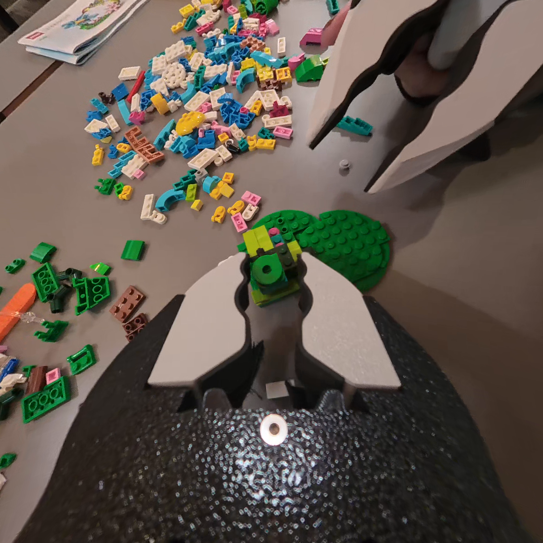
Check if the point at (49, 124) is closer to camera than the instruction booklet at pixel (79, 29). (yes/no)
yes

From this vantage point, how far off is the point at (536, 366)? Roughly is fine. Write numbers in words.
twelve centimetres

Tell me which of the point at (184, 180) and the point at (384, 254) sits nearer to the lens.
the point at (384, 254)

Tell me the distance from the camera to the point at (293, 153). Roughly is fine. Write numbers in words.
nineteen centimetres

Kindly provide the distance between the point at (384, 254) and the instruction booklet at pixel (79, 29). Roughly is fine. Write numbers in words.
fifty centimetres

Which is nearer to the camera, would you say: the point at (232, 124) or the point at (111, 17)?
the point at (232, 124)

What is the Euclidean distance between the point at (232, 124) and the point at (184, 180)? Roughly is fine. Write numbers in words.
seven centimetres

